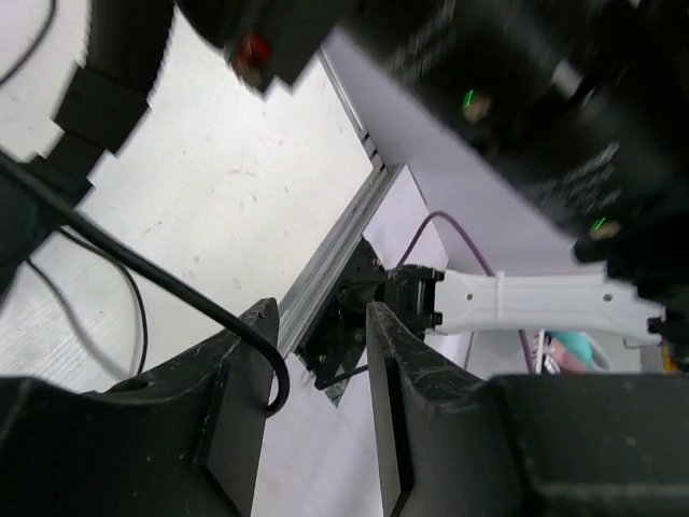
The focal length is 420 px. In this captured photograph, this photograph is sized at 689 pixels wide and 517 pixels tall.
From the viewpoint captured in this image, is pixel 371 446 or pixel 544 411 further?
pixel 371 446

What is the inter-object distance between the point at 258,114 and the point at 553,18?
409 millimetres

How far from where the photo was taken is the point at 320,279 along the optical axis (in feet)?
1.774

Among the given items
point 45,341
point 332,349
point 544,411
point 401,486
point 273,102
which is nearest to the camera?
point 544,411

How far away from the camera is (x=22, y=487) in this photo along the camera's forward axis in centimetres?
3.7

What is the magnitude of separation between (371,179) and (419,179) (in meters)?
0.114

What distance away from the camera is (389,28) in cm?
10.5

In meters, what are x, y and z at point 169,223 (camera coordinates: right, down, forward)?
(-0.149, -0.035, 0.377)

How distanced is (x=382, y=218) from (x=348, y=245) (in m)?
0.095

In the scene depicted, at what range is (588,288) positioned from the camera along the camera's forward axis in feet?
1.242

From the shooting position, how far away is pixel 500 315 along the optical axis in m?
0.423

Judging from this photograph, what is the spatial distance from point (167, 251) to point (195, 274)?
1.36 inches

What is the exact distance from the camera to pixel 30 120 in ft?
0.979

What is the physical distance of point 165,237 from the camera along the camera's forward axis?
374 mm

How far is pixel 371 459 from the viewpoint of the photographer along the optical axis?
23.58 inches

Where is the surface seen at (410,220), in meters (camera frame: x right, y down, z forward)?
(0.127, -0.072, 0.722)

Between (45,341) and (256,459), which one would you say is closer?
(256,459)
